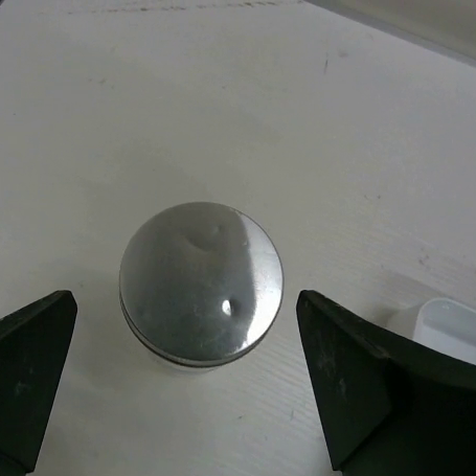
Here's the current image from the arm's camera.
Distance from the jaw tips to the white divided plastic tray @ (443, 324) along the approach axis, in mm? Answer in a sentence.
Along the tool axis, the white divided plastic tray @ (443, 324) sits beyond the tool tip by 60 mm.
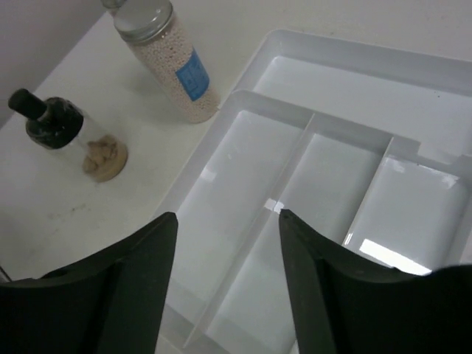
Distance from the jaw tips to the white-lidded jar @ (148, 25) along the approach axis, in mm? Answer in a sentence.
Along the tool axis, the white-lidded jar @ (148, 25) sits beyond the tool tip by 197 mm.
